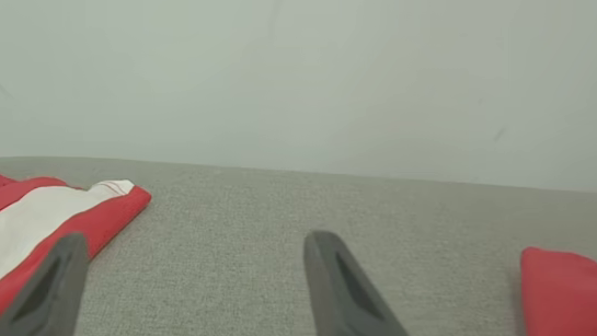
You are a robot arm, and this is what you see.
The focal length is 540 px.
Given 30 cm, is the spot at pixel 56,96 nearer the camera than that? no
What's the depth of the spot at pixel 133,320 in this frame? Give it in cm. 25.8 cm
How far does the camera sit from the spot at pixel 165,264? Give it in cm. 30.6 cm
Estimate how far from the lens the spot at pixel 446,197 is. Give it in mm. 450 mm
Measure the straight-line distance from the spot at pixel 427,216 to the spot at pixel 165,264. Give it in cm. 20.3 cm
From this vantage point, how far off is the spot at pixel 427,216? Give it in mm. 411 mm
